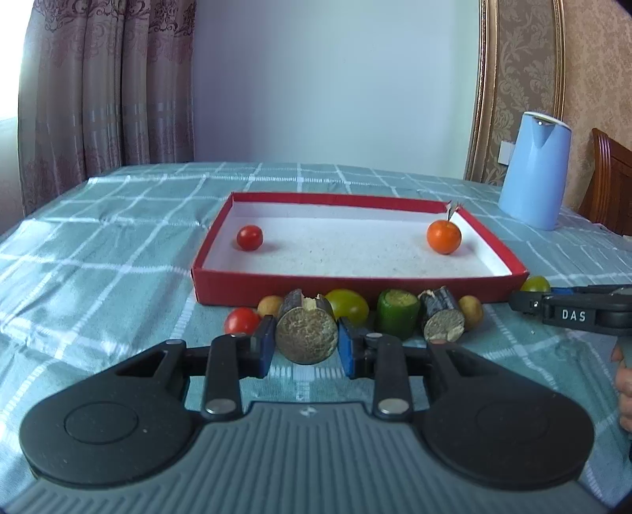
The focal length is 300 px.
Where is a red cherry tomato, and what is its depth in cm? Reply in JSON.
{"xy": [249, 236], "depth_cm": 30.1}
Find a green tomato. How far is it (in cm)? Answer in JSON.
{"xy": [536, 284], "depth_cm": 21.3}
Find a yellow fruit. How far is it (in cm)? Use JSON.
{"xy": [470, 306], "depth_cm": 21.0}
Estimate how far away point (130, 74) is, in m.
0.773
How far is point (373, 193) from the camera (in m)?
0.524
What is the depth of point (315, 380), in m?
0.173
